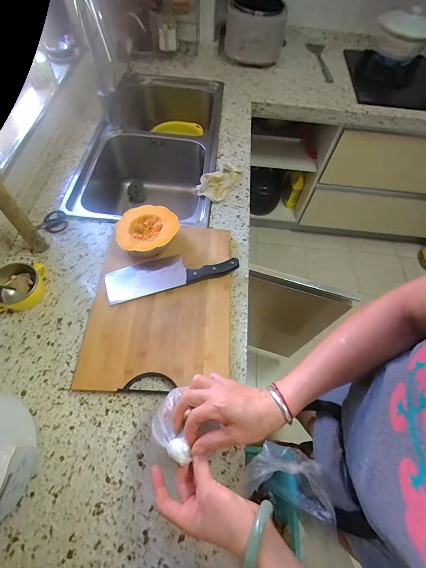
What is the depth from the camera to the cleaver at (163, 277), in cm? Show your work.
Edges: (106, 293), (237, 258)
True span parallel to the image plane ≈ 30.7 cm
Span in the image = √((237 - 106)² + (293 - 258)²) = 136 px
Focal length ≈ 270 px
Distance = focal length · true span / span in the image = 270 · 30.7 / 136 = 60.9 cm
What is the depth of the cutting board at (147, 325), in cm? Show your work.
Edges: (182, 226), (182, 385)
True span parallel to the image plane ≈ 35.3 cm
Span in the image = 385 - 226 = 159 px
Distance = focal length · true span / span in the image = 270 · 35.3 / 159 = 59.9 cm
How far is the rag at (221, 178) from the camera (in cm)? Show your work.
Edges: (227, 162), (201, 196)
True span parallel to the image plane ≈ 12.7 cm
Span in the image = √((227 - 201)² + (196 - 162)²) = 43 px
Distance = focal length · true span / span in the image = 270 · 12.7 / 43 = 79.7 cm
